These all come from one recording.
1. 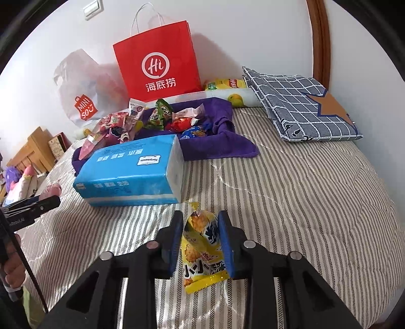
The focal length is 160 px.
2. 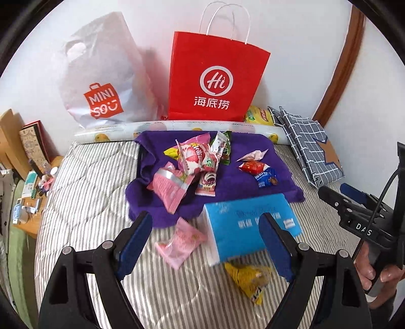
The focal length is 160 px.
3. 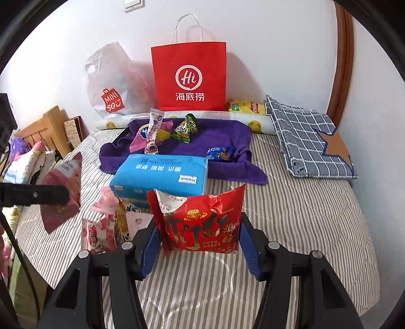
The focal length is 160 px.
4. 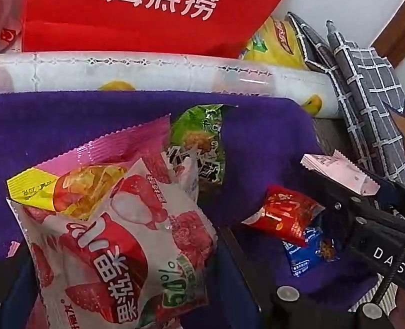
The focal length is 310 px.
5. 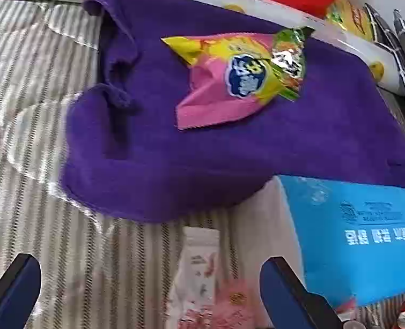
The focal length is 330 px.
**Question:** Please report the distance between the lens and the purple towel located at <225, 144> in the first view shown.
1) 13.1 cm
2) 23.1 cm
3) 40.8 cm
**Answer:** 2

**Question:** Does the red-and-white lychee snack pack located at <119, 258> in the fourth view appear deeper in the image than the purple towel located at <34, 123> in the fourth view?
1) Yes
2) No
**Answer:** 2

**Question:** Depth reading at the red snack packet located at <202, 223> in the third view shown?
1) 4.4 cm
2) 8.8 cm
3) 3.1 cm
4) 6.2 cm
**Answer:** 2

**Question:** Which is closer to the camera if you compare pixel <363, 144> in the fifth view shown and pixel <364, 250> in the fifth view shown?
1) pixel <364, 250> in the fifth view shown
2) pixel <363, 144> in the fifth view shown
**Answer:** 1

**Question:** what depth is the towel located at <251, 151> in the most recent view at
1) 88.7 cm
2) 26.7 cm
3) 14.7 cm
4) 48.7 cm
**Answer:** 2

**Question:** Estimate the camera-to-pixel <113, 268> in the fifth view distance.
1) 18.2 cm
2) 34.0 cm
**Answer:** 1

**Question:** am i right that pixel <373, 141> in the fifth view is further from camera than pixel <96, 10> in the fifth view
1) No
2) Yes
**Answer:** 2

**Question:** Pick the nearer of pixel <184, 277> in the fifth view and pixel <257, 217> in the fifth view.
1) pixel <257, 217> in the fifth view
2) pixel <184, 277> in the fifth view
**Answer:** 2

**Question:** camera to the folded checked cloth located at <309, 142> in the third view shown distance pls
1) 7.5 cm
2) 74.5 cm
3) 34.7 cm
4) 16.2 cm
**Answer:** 3

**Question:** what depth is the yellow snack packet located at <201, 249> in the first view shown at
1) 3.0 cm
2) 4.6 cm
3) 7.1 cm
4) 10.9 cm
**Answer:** 4

